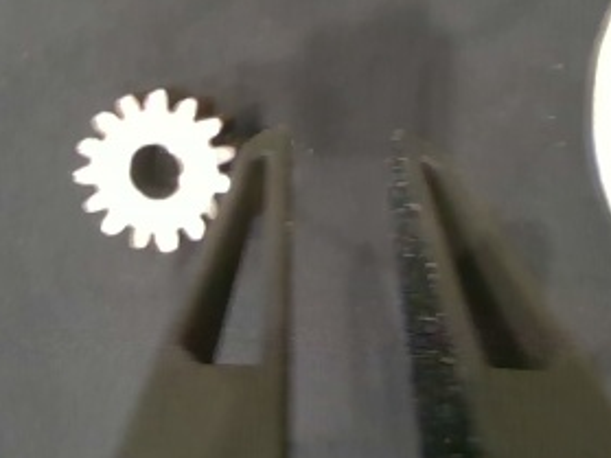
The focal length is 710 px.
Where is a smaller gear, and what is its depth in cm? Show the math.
Location: (154, 130)
Opposite edges: (117, 234), (189, 99)
Span in pixels = √((189 − 117)² + (234 − 99)²) = 153 px
True span ≈ 4.5 cm
Distance from the camera = focal length × true span / span in pixels = 710 × 4.5 / 153 = 20.9 cm
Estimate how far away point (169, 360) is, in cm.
7.9
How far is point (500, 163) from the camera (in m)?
0.21
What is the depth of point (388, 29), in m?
0.20
